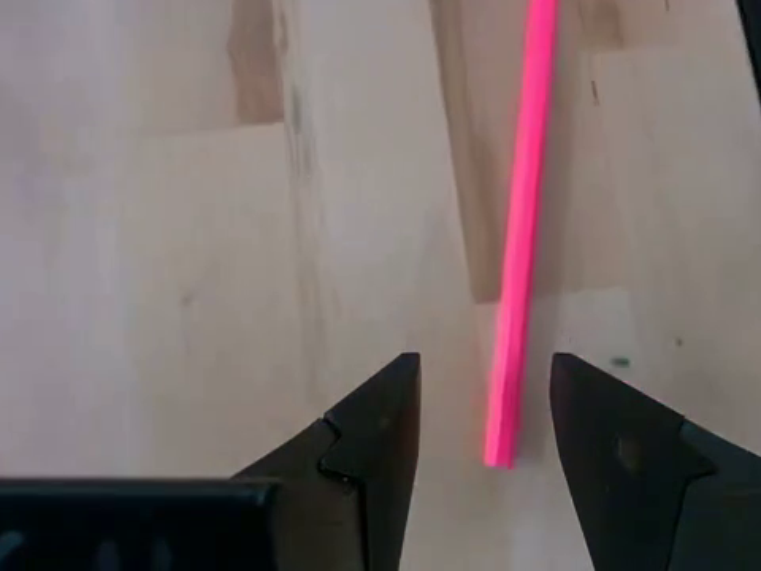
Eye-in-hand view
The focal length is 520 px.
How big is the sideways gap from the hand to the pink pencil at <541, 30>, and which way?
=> 17 millimeters right, more or less.
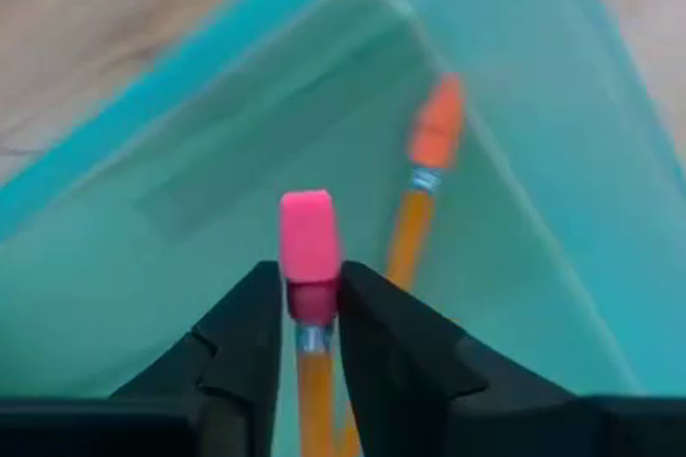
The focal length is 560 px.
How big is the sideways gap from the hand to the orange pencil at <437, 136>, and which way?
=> 37 millimeters right, more or less.
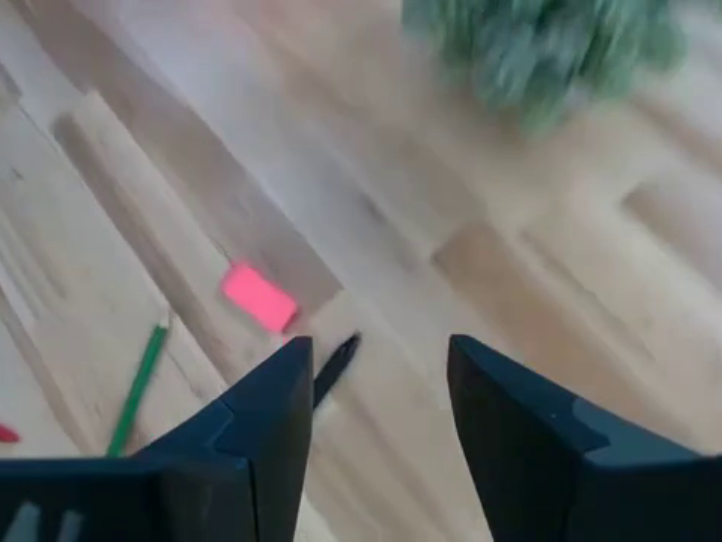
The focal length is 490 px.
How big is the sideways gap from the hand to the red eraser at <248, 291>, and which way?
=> 64 millimeters left, more or less.
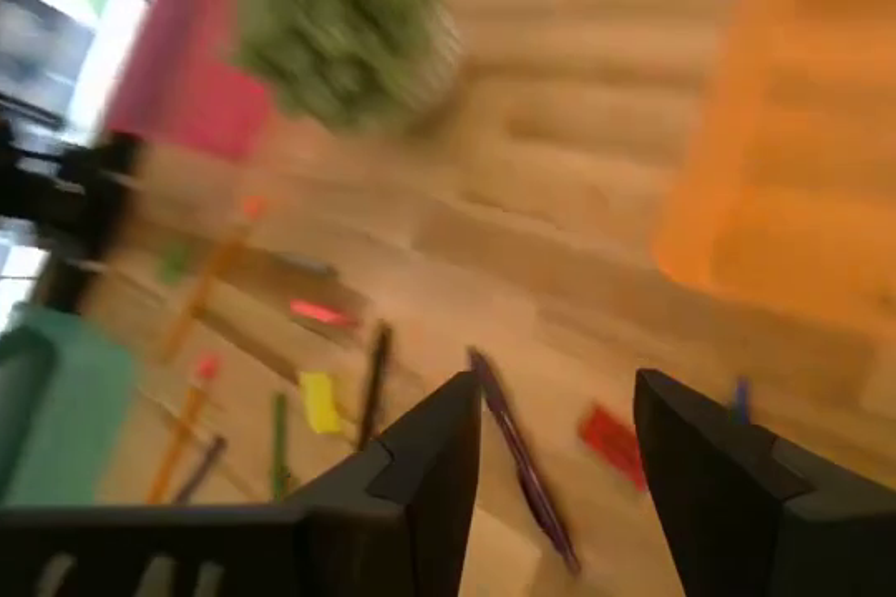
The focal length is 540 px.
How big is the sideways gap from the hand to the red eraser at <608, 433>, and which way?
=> 40 millimeters right, more or less.
